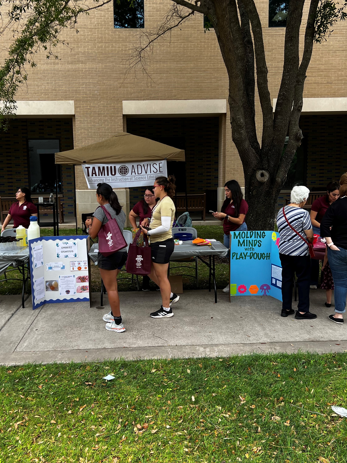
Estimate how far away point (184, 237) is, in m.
6.934
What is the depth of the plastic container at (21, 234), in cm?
638.3
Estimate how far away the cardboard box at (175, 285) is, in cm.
645.3
